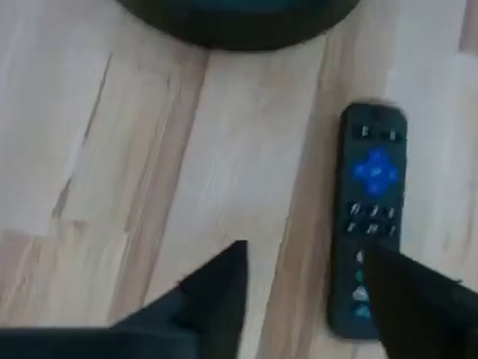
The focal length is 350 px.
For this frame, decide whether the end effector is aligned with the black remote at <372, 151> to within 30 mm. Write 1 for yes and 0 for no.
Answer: 0
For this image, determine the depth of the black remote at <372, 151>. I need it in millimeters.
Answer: The black remote at <372, 151> appears at a camera distance of 223 mm.
